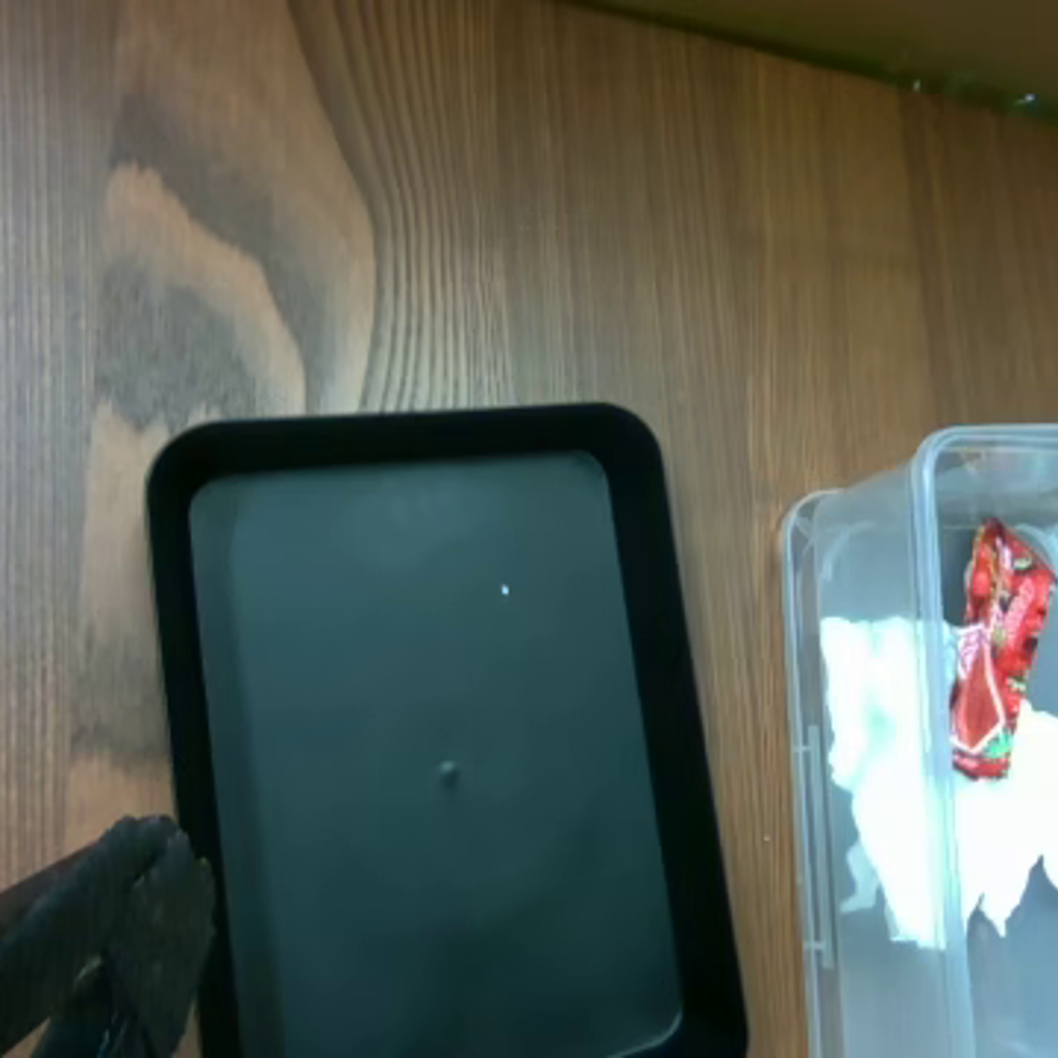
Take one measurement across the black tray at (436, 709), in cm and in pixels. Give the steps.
True span: about 19.9 cm
Edge pixels: (173, 770), (697, 716)
Span in the image = sqrt((697 - 173)^2 + (770 - 716)^2) = 527 px
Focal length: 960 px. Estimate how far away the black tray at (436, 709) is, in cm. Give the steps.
Distance from the camera = focal length * true span / span in the image = 960 * 19.9 / 527 = 36.3 cm
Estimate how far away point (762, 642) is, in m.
0.432
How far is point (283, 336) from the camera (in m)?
0.374
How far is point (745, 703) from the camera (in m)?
0.424
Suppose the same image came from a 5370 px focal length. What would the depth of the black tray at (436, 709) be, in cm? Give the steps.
Distance from the camera = focal length * true span / span in the image = 5370 * 19.9 / 527 = 202.8 cm
